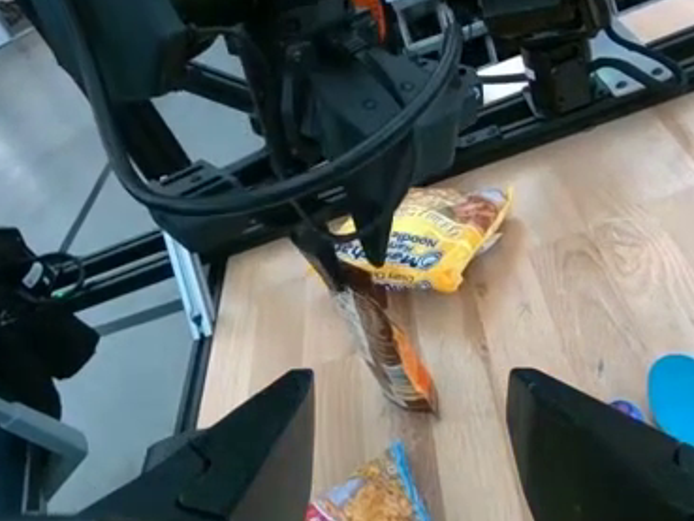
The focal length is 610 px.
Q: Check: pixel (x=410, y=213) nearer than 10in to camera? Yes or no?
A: no
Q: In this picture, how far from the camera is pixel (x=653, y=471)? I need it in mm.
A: 66
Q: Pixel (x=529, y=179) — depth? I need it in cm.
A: 52.7
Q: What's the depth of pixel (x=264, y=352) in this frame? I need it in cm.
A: 49.9
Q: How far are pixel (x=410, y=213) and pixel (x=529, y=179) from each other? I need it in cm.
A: 11.6
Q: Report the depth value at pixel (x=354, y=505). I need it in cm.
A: 32.1
